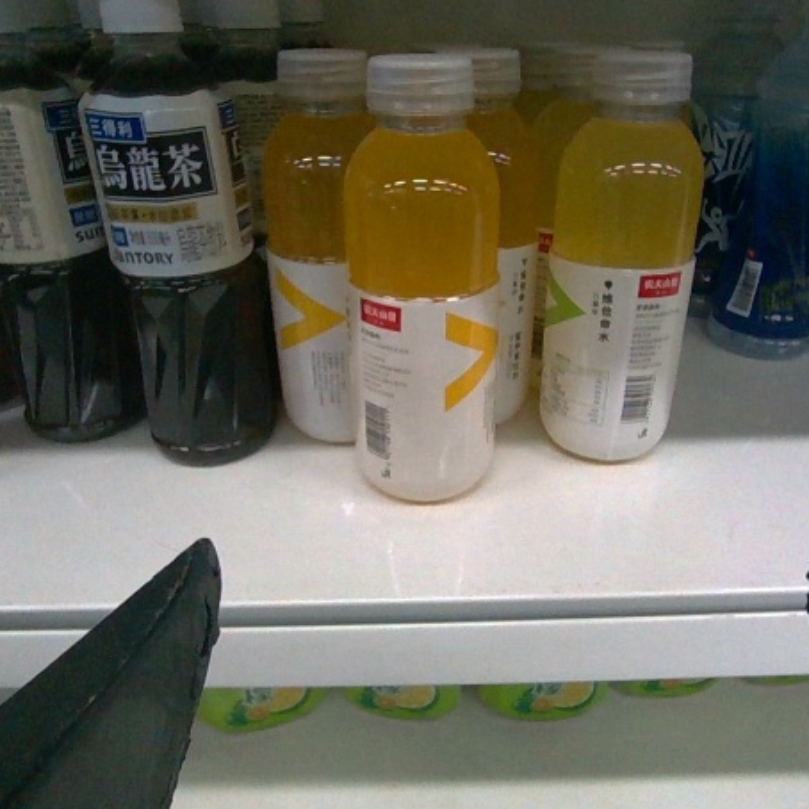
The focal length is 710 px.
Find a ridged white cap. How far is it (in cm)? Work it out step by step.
Location: (408, 86)
Edge pixels: (367, 84), (473, 84)
Apparent span = 473 − 367 = 106 px
Actual span ≈ 3.9 cm
Depth = focal length × actual span / apparent span = 710 × 3.9 / 106 = 26.1 cm
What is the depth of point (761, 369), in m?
0.452
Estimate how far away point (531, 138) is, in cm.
31.9
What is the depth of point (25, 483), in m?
0.331
